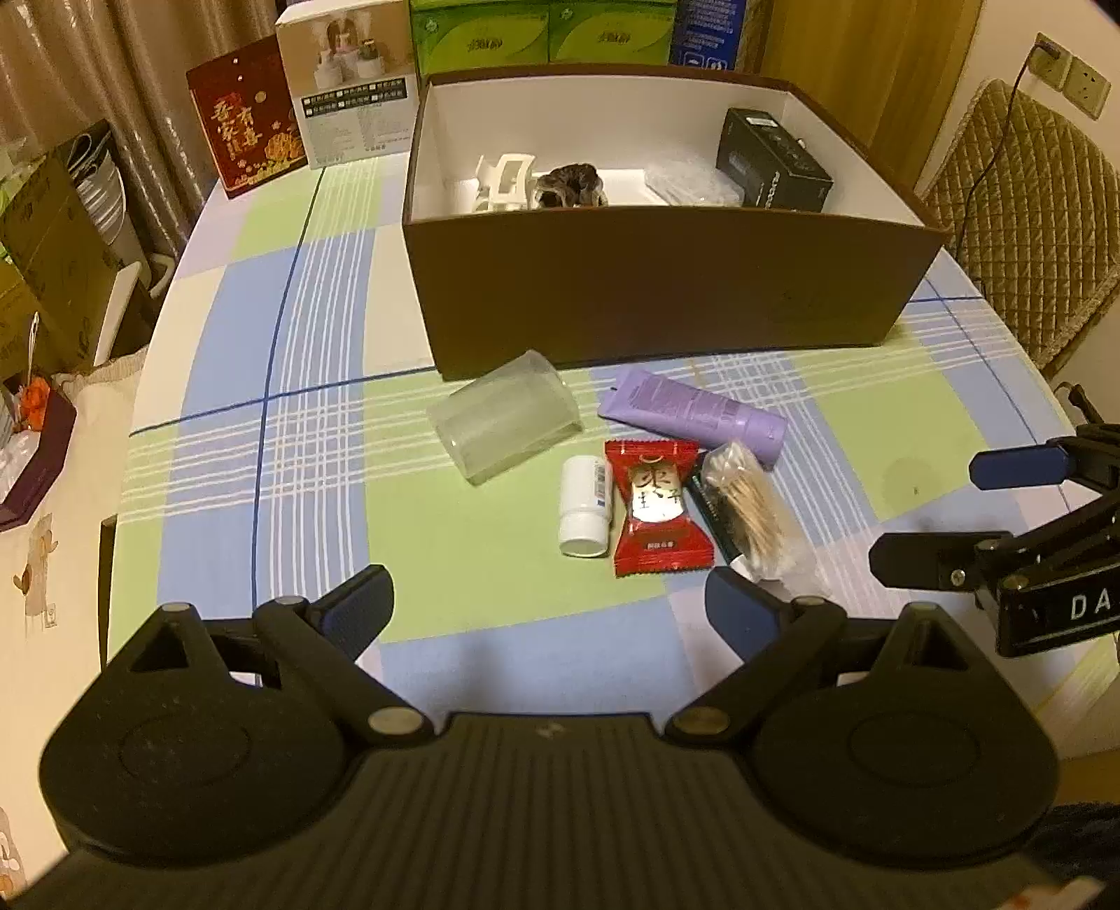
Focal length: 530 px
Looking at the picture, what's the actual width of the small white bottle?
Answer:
25 millimeters
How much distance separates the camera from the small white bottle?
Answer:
245 millimeters
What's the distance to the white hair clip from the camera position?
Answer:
371 millimeters
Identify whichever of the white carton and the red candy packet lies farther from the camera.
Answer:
the white carton
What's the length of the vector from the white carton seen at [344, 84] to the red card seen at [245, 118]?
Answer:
101 millimeters
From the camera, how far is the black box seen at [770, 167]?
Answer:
340 millimeters
